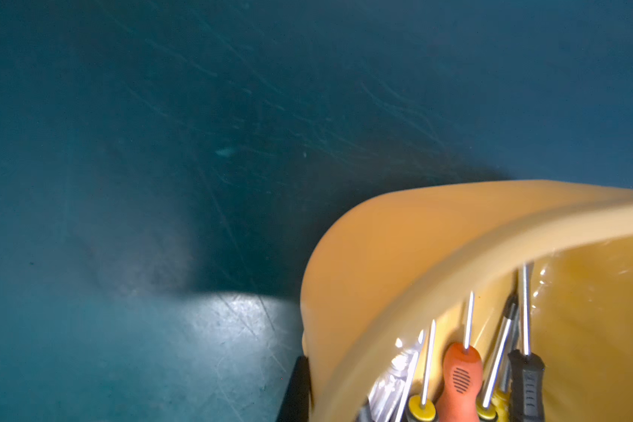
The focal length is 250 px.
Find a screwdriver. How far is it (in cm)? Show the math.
Location: (462, 364)
Edges: (445, 355), (480, 358)
Apparent span = √((480 − 445)² + (358 − 355)²) = 35 px
Physical span ≈ 1.8 cm
Depth = focal length × physical span ÷ apparent span = 250 × 1.8 ÷ 35 = 12.9 cm
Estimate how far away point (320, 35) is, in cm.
8.2
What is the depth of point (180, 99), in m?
0.08
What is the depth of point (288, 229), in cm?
9.9
